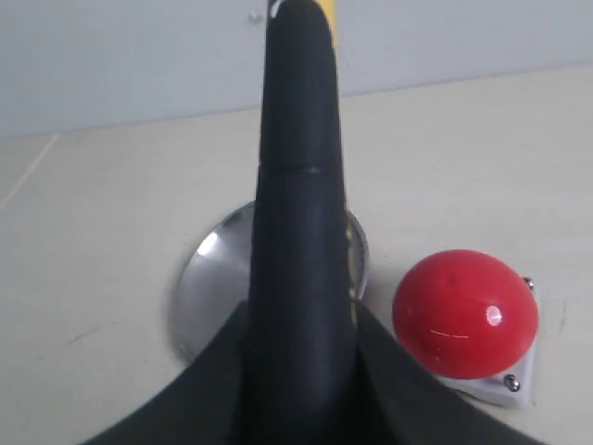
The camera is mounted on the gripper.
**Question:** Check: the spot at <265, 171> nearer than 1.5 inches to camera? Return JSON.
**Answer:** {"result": false}

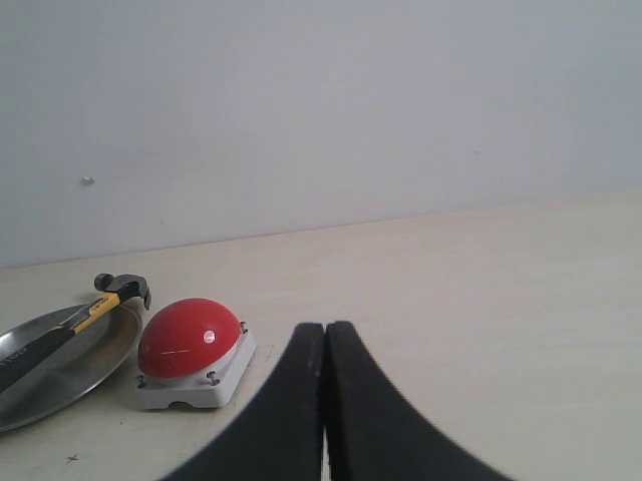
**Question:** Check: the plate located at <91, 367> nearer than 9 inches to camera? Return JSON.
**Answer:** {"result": false}

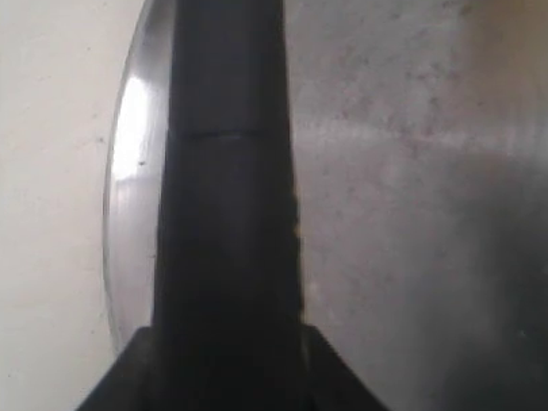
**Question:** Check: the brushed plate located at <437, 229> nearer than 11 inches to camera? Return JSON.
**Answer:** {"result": true}

